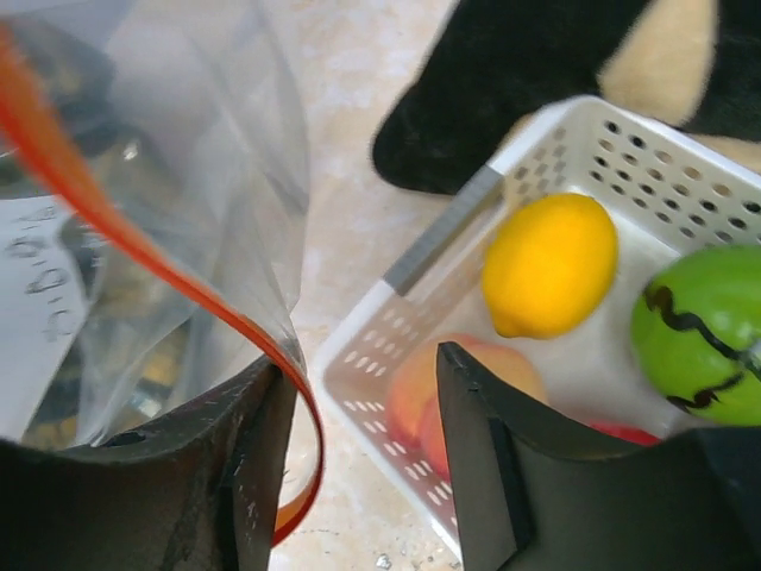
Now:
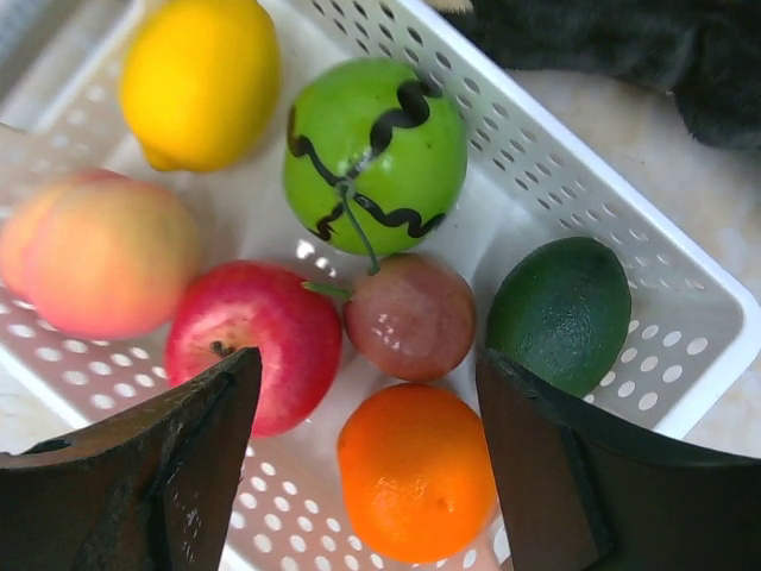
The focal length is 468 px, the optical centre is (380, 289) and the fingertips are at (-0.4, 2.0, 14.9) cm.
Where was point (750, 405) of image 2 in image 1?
out of view
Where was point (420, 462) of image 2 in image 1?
out of view
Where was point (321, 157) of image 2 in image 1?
[714, 332]
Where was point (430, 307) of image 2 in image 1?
out of view
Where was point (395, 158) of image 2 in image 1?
out of view
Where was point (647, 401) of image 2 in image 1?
out of view
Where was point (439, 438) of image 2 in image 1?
out of view
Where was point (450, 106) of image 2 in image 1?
out of view
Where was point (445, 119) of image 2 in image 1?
out of view
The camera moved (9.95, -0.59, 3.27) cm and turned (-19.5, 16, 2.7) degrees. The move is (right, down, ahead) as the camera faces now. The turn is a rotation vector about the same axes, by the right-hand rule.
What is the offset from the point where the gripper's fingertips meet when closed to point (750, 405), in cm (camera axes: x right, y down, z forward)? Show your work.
Same point in image 1: out of view, so can't triangulate
Depth by eye ≈ 25.6 cm
Right of the camera ≈ 20.6 cm
Down from the camera ≈ 6.4 cm
From the fingertips = (right, down, depth) − fingertips = (20.6, 6.4, 25.6) − (-0.4, 2.0, 14.9) = (21.0, 4.4, 10.7) cm
Between the fingers? no
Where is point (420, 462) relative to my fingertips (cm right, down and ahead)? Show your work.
Same point in image 1: out of view, so can't triangulate
Depth by eye ≈ 19.2 cm
Right of the camera = (x − centre x) × depth / focal length = (420 − 380) × 19.2 / 468 = 1.6 cm
Down from the camera = (y − centre y) × depth / focal length = (462 − 289) × 19.2 / 468 = 7.1 cm
From the fingertips = (right, down, depth) − fingertips = (1.6, 7.1, 19.2) − (-0.4, 2.0, 14.9) = (2.0, 5.1, 4.3) cm
Between the fingers? no
